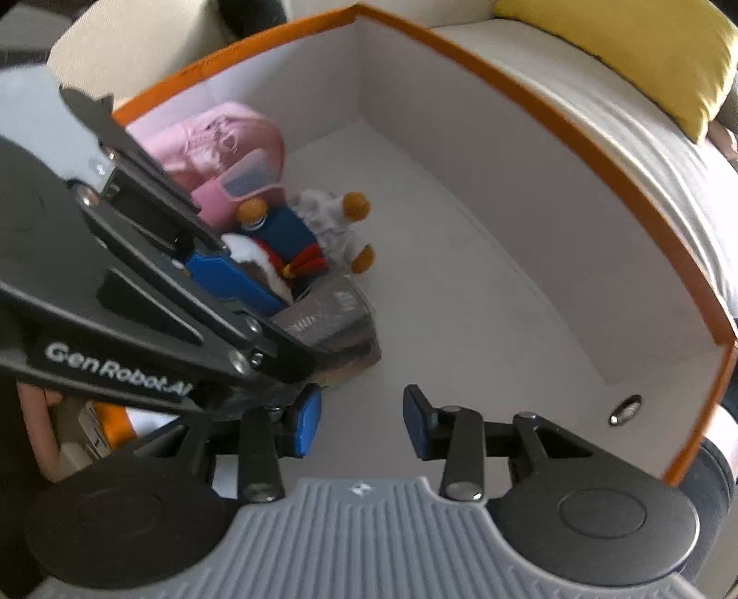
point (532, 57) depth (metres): 0.30
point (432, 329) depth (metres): 0.20
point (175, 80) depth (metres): 0.17
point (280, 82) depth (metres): 0.22
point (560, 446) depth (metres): 0.07
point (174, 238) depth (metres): 0.14
